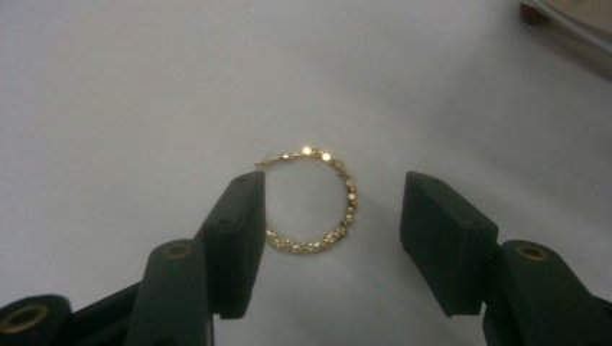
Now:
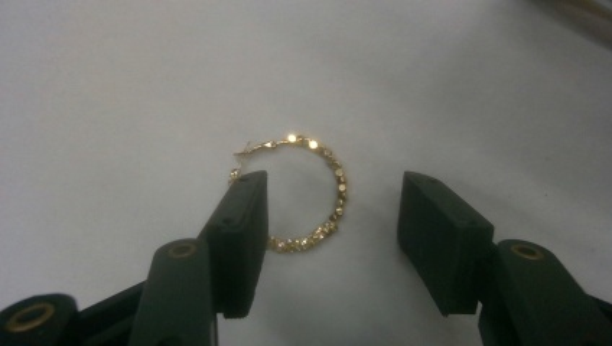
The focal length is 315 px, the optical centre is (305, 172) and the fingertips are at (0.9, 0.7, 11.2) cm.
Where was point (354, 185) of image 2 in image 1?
[363, 194]
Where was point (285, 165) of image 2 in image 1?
[300, 175]
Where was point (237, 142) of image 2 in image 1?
[256, 153]
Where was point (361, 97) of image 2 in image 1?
[370, 114]
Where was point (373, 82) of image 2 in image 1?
[381, 102]
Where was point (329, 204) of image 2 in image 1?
[339, 212]
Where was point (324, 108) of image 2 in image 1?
[336, 124]
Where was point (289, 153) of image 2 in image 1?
[304, 164]
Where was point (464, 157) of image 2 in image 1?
[463, 171]
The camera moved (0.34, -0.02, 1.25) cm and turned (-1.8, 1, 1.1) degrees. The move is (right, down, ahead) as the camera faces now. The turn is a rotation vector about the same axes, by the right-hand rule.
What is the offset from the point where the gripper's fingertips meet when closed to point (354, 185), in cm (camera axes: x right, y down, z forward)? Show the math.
Same point in image 1: (363, 194)
Lens distortion: small
With the camera's turn undone = (363, 194) rotated by (1.8, -1, -1.1) degrees = (358, 183)
Disparity in x = 358 - 354 = 4 px, too small to triangulate
Depth by eye ≈ 11.9 cm
Right of the camera = (x - centre x) × depth / focal length = (354 - 305) × 11.9 / 315 = 1.9 cm
Down from the camera = (y - centre y) × depth / focal length = (185 - 172) × 11.9 / 315 = 0.5 cm
From the fingertips = (right, down, depth) - fingertips = (1.9, 0.5, 11.9) - (0.9, 0.7, 11.2) = (1.0, -0.2, 0.7) cm
Would the fingertips close on that exact spot? maybe
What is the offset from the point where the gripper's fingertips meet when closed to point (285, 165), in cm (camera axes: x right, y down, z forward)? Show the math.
Same point in image 1: (300, 175)
Lens distortion: small
With the camera's turn undone = (300, 175) rotated by (1.8, -1, -1.1) degrees = (294, 165)
Disparity in x = 294 - 285 = 9 px, too small to triangulate
Depth by eye ≈ 12.3 cm
Right of the camera = (x - centre x) × depth / focal length = (285 - 305) × 12.3 / 315 = -0.8 cm
Down from the camera = (y - centre y) × depth / focal length = (165 - 172) × 12.3 / 315 = -0.3 cm
From the fingertips = (right, down, depth) - fingertips = (-0.8, -0.3, 12.3) - (0.9, 0.7, 11.2) = (-1.7, -1.0, 1.1) cm
Would the fingertips close on that exact spot? maybe
